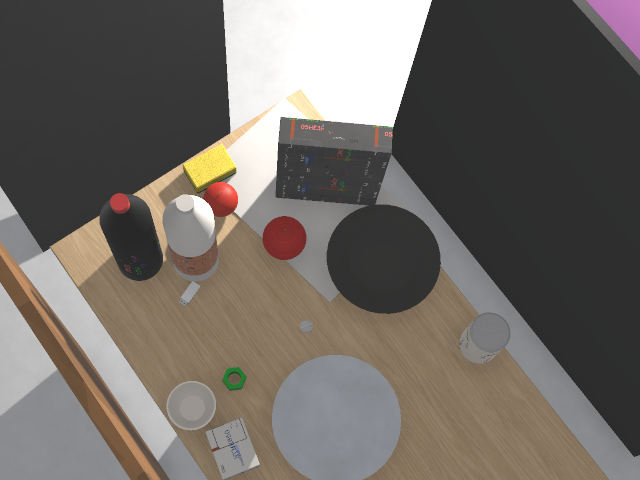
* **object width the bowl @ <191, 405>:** 0.09 m
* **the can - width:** 0.07 m
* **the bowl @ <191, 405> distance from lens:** 1.84 m
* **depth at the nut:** 1.85 m
